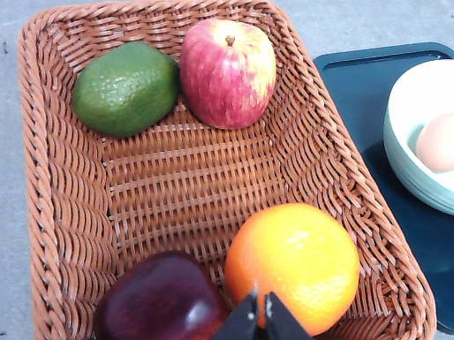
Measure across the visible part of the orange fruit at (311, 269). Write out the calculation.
True size: about 7.3 cm
Edge pixels: (227, 255), (358, 278)
Size in pixels = sqrt((358 - 227)^2 + (278 - 255)^2) = 133 px
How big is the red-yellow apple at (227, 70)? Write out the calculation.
True size: about 7.6 cm
Edge pixels: (227, 20), (227, 128)
Size in pixels = 128 - 20 = 108 px
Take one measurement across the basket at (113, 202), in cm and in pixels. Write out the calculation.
True size: about 20.0 cm
Edge pixels: (29, 217), (372, 179)
Size in pixels = sqrt((372 - 29)^2 + (217 - 179)^2) = 345 px
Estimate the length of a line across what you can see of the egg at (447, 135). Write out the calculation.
True size: about 5.0 cm
Edge pixels: (447, 113), (447, 170)
Size in pixels = 170 - 113 = 57 px
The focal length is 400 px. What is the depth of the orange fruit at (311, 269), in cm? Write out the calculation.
Depth = focal length * true size / size in pixels = 400 * 7.3 / 133 = 22.0 cm
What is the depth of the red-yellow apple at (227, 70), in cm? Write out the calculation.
Depth = focal length * true size / size in pixels = 400 * 7.6 / 108 = 28.1 cm
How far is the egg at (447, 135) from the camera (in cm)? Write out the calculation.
Depth = focal length * true size / size in pixels = 400 * 5.0 / 57 = 35.1 cm
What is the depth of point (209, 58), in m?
0.269
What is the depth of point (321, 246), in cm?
21.7
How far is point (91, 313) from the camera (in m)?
0.217
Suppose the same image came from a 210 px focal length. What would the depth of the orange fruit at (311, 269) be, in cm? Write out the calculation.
Depth = focal length * true size / size in pixels = 210 * 7.3 / 133 = 11.5 cm
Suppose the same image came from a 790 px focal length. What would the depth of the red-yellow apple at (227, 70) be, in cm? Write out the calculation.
Depth = focal length * true size / size in pixels = 790 * 7.6 / 108 = 55.6 cm
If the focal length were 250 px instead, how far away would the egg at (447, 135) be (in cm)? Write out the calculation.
Depth = focal length * true size / size in pixels = 250 * 5.0 / 57 = 21.9 cm
